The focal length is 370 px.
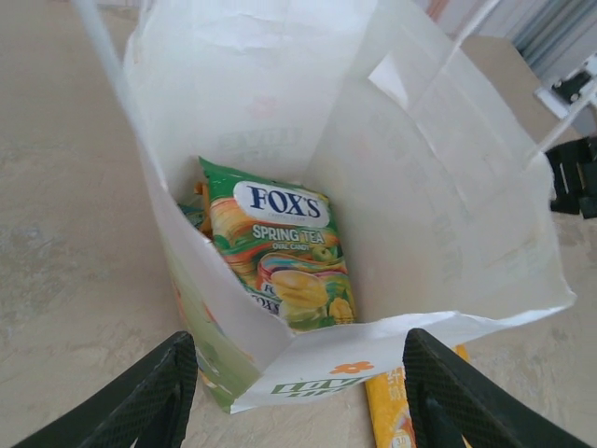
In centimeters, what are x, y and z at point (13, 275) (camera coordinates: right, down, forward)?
(-25.1, 4.8, 32.1)

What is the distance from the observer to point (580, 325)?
18.65 inches

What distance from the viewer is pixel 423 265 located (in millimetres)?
246

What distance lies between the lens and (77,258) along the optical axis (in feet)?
1.126

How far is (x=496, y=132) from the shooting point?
19.2 centimetres

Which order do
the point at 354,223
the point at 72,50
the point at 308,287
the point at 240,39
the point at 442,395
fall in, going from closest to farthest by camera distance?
1. the point at 442,395
2. the point at 240,39
3. the point at 308,287
4. the point at 354,223
5. the point at 72,50

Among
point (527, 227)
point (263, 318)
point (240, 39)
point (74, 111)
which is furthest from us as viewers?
point (74, 111)

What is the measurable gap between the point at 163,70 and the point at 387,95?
149mm

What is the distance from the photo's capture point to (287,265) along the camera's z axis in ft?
0.921

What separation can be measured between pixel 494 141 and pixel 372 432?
28.7cm

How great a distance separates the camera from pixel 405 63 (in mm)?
235

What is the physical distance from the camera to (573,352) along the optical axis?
0.450 metres

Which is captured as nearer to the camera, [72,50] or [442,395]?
[442,395]

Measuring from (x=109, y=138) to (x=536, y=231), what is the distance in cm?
41.8

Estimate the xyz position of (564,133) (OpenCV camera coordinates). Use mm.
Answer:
(512, -166, 681)

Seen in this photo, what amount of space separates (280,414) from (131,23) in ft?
1.747

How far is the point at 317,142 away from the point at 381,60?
0.313 feet

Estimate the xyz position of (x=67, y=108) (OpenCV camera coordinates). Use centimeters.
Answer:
(-26.2, -13.0, 41.5)

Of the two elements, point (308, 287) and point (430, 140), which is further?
point (308, 287)

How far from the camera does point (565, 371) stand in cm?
43.5

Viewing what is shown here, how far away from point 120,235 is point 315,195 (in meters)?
0.200

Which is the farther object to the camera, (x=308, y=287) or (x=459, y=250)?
(x=308, y=287)

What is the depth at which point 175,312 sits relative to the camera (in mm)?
345
